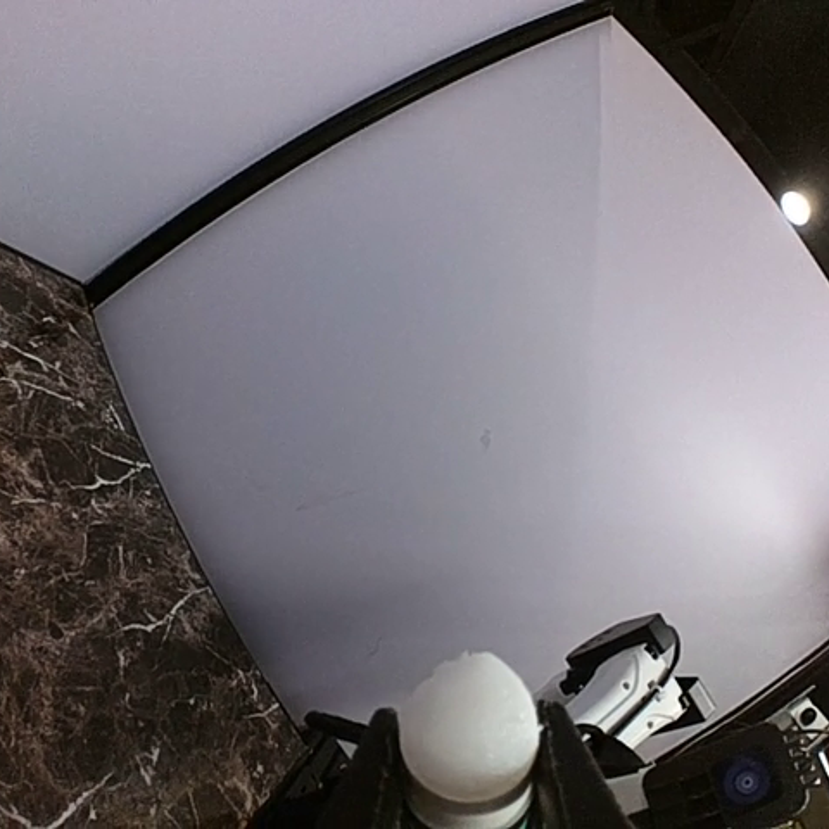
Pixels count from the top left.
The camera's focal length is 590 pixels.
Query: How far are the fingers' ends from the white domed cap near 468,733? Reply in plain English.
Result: Estimated at 2.3 centimeters.
